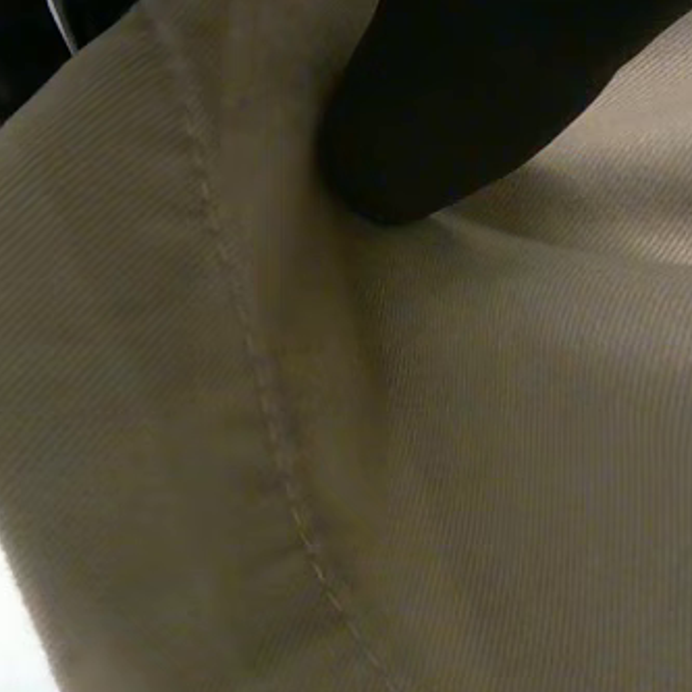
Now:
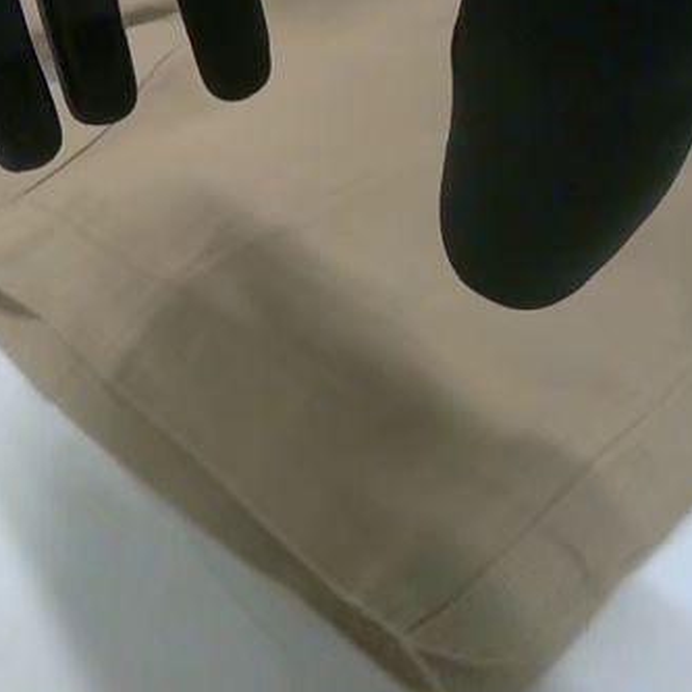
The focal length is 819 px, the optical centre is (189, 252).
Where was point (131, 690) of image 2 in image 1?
out of view
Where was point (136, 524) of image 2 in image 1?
out of view
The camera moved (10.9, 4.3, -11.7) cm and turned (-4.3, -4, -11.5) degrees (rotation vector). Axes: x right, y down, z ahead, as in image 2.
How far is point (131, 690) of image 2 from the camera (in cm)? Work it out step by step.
Same point in image 1: out of view, so can't triangulate
Depth by eye ≈ 24.5 cm
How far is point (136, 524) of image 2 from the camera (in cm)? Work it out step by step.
Same point in image 1: out of view, so can't triangulate
Depth by eye ≈ 28.5 cm
